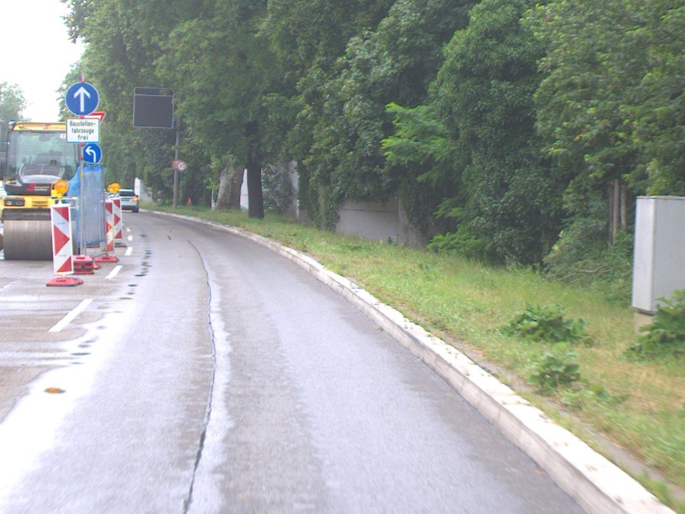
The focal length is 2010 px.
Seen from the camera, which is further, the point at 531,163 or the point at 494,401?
the point at 531,163

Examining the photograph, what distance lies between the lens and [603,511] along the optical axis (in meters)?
9.39

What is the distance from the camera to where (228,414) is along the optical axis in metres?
13.3

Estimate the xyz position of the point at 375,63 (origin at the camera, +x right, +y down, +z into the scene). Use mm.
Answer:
(757, -4360, 45633)

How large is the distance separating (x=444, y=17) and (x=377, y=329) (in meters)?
24.0

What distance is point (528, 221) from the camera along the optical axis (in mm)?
35528

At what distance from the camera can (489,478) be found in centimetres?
1071

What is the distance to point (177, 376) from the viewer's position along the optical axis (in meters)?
16.0

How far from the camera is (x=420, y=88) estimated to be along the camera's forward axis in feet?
151

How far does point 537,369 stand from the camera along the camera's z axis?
15403 mm

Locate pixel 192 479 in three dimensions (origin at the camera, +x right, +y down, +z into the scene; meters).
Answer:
(-0.78, 1.15, 10.51)

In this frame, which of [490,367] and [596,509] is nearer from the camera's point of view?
[596,509]

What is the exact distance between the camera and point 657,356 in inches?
644

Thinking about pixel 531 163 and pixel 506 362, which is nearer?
pixel 506 362

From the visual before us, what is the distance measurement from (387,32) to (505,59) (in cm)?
1294

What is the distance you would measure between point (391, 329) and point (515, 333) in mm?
3550

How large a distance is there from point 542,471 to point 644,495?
73.4 inches

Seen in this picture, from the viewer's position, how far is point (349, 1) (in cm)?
5066

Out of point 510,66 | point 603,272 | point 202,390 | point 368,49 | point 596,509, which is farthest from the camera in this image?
point 368,49

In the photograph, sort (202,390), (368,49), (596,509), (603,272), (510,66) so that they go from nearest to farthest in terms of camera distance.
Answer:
(596,509), (202,390), (603,272), (510,66), (368,49)

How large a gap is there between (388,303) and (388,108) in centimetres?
2166

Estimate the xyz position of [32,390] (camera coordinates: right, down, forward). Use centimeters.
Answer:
(-230, 98, 1488)

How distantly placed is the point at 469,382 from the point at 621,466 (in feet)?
17.3
